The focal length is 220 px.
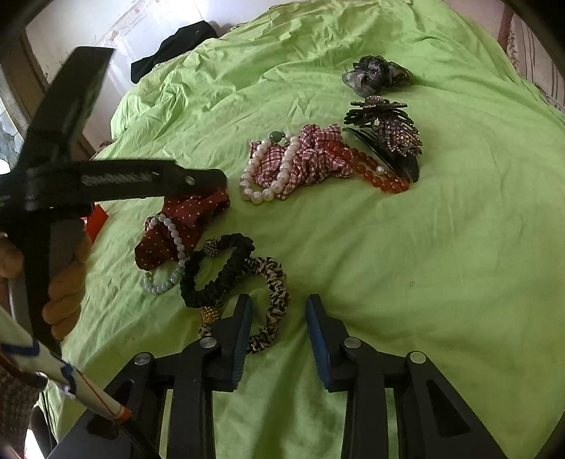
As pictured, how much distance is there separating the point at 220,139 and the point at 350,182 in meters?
0.20

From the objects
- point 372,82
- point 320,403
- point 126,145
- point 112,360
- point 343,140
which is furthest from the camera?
point 126,145

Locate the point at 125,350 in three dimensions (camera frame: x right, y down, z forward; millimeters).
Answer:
(-121, 91, 118)

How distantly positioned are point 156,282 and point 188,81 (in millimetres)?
480

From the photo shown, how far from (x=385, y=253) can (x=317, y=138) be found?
114 mm

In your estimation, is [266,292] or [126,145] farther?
[126,145]

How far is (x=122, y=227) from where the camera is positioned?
0.758 feet

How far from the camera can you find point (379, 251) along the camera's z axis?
117 mm

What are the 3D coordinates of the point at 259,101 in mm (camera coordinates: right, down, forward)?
(-38, -224, 337)

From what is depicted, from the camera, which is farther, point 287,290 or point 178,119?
point 178,119

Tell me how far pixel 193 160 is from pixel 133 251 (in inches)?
5.56

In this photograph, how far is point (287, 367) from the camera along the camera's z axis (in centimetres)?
9.1

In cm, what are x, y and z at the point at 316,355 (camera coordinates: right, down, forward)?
(1.5, 5.3, 8.2)

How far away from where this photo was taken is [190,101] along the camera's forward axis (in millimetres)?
423

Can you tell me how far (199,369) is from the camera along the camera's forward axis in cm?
5.9

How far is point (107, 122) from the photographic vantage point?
0.82 metres

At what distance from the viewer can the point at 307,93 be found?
306mm

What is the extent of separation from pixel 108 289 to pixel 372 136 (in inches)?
11.69

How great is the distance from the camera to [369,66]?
23.8 cm

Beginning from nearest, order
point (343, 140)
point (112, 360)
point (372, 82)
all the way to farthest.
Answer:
1. point (112, 360)
2. point (343, 140)
3. point (372, 82)

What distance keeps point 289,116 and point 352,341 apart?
0.877 ft

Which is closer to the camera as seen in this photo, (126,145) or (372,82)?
(372,82)

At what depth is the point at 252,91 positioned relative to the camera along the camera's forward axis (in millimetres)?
351
